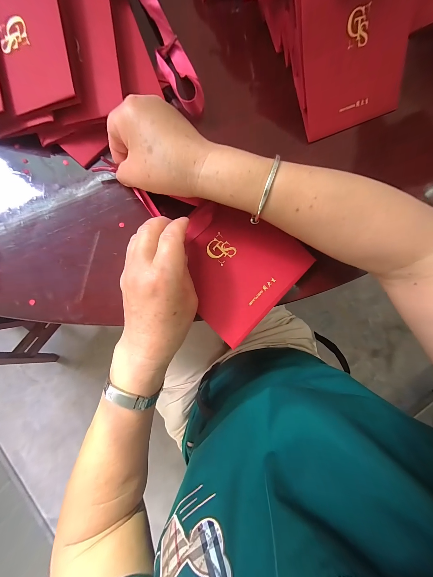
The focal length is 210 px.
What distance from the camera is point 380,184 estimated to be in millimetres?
158

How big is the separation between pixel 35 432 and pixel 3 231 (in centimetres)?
127.0

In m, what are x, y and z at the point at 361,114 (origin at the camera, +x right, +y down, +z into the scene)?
(0.188, -0.225, 0.269)

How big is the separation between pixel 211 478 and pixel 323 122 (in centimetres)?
41.3

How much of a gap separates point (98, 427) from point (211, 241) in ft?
0.703

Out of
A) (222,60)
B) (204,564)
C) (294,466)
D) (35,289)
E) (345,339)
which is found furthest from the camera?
(345,339)

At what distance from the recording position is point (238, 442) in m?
0.221

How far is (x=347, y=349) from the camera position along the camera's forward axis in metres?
1.153

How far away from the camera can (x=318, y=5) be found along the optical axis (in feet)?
0.678

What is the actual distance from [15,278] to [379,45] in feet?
1.583

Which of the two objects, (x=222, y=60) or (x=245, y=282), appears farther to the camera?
(x=222, y=60)

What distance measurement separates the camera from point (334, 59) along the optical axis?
23.5 centimetres

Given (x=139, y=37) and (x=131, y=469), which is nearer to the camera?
(x=131, y=469)

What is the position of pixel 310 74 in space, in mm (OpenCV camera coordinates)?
(105, -239, 233)

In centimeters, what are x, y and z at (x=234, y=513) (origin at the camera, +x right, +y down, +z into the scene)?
(1.5, 18.7, 17.3)

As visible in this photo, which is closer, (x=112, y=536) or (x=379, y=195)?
(x=379, y=195)

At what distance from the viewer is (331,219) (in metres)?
0.166

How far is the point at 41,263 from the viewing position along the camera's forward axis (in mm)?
222

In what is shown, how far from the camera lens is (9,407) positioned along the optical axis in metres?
1.044

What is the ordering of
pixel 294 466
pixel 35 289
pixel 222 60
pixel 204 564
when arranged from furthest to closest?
pixel 222 60 > pixel 35 289 > pixel 294 466 > pixel 204 564

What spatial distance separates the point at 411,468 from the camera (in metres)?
0.137

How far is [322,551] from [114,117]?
0.332m

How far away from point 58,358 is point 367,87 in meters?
1.368
